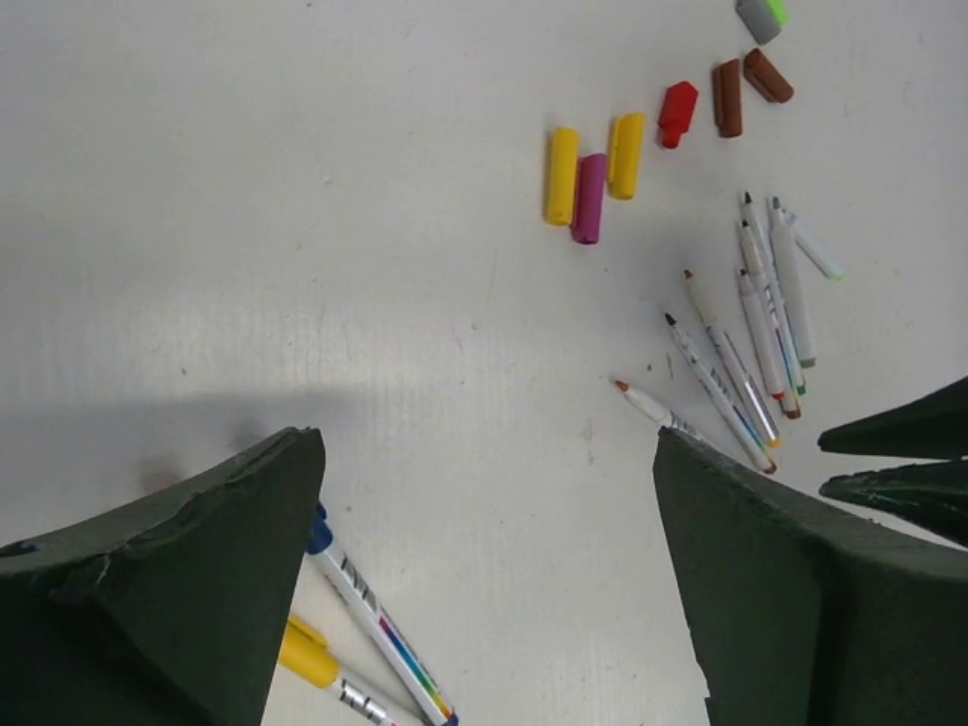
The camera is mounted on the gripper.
Is the purple cap at (593,167) on the gripper's line, within 20 millimeters? Answer: no
Is the yellow cap at (626,127) on the gripper's line, within 45 millimeters? Answer: no
Still short of the purple cap at (593,167) after the jaws advance 80 millimeters straight ahead? Answer: yes
How much does the wrist need to advance for the fingertips to be even with the yellow cap at (626,127)? Answer in a sentence. Answer: Along where the gripper points, the separation between its tips and the yellow cap at (626,127) is 193 millimeters.
